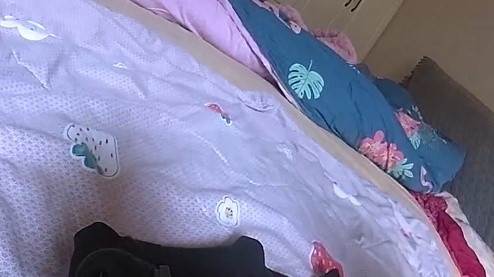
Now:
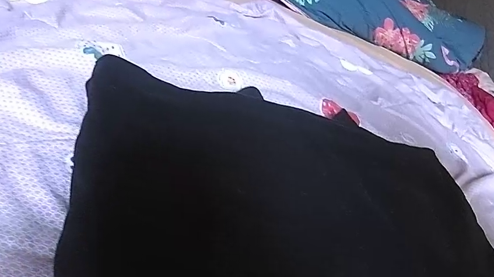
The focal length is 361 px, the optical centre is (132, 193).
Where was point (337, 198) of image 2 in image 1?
out of view
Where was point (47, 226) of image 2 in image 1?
out of view
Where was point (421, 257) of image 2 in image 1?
out of view
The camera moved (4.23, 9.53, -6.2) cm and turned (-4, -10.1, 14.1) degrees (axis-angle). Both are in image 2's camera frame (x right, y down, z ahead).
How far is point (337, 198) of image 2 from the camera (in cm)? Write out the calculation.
Match in image 1: out of view, so can't triangulate
Estimated depth ≈ 24.9 cm
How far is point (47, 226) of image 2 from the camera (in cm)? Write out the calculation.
Match in image 1: out of view, so can't triangulate
Estimated depth ≈ 20.9 cm
